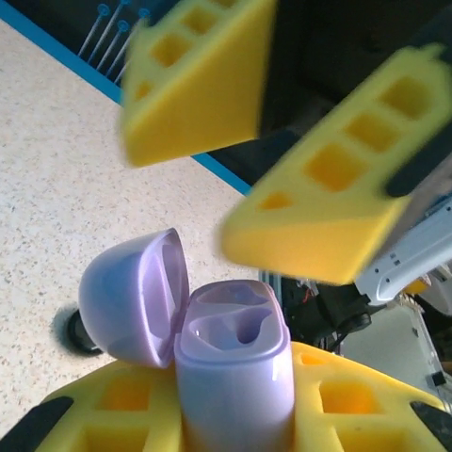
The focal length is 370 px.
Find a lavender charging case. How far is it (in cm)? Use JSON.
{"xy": [235, 367], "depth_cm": 5.4}
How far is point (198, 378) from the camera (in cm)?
5.5
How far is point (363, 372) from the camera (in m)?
0.069
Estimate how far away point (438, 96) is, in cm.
7.7
